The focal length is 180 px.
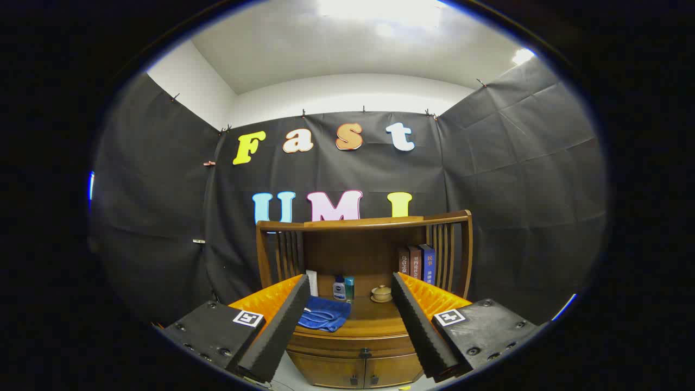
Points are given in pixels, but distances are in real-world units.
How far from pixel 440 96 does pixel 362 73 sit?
989mm

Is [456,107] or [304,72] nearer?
[456,107]

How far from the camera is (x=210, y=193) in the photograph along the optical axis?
1.018 m

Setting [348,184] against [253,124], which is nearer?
[348,184]

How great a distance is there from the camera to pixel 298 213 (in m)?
1.070

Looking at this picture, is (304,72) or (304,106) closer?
(304,106)

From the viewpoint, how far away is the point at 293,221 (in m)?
1.056

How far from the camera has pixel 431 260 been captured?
0.523 m

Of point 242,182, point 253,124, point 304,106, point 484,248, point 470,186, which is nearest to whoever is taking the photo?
point 484,248

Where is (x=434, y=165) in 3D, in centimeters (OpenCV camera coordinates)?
(59.8, -31.0, 116.5)

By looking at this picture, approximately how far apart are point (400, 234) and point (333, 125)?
3.416ft

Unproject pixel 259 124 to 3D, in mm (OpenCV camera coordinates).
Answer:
(-781, -760, 1224)

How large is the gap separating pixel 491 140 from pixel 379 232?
37.99 inches

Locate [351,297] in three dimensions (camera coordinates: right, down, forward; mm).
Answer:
(-4, 448, 634)

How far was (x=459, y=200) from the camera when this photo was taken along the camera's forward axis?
3.474ft

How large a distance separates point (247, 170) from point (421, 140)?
1329mm

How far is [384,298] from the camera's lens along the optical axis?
1.923ft

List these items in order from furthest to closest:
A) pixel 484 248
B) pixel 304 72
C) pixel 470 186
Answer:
pixel 304 72, pixel 470 186, pixel 484 248

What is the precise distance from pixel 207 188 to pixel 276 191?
2.031ft

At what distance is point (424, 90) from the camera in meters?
1.518

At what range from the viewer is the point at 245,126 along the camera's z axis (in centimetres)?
121.0

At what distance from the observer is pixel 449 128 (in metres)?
1.162

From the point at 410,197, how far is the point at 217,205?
137.8cm
